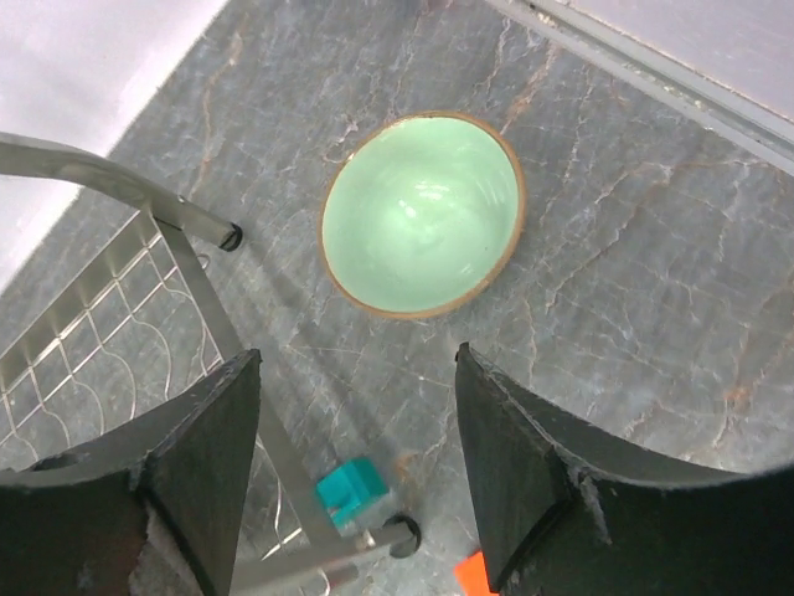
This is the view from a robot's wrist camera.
<question>Planning a pinch grasp on the green bowl: how wide is it?</question>
<answer>I'd estimate 118 mm.</answer>
<question>How far is the green bowl near (426, 201) located from the orange block near (469, 571)?</question>
<answer>Approximately 205 mm.</answer>
<question>How far into the scene is the green bowl, counting from the camera?</question>
<answer>About 324 mm.</answer>
<question>Depth to the orange block, please.</question>
<answer>About 273 mm.</answer>
